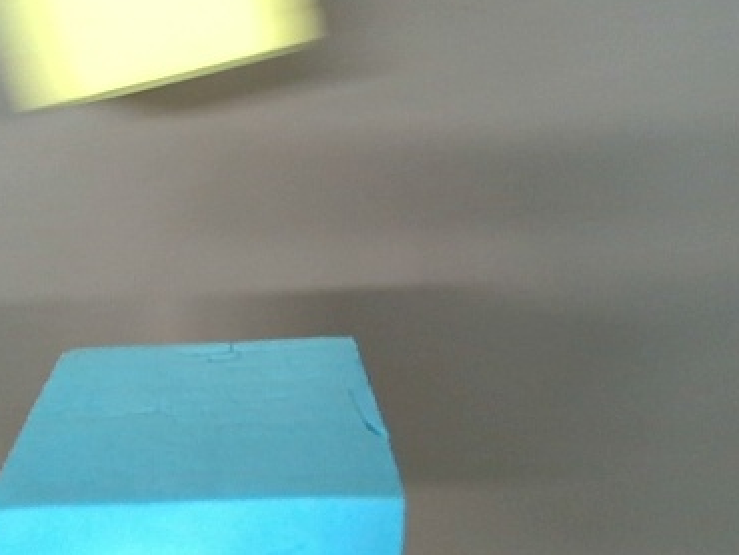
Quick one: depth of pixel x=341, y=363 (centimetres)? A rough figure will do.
16 centimetres
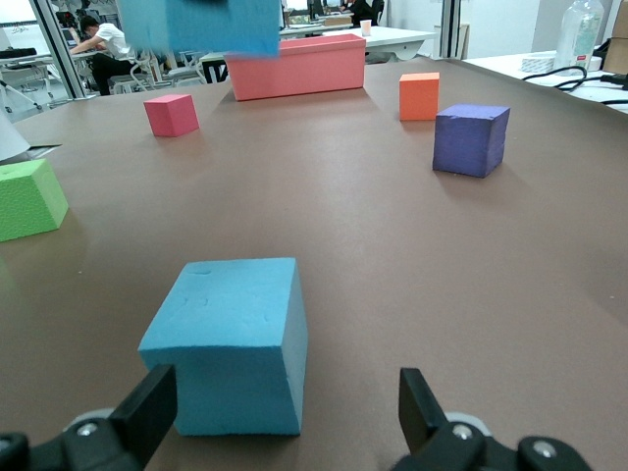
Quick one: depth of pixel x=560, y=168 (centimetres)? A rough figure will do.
41 centimetres
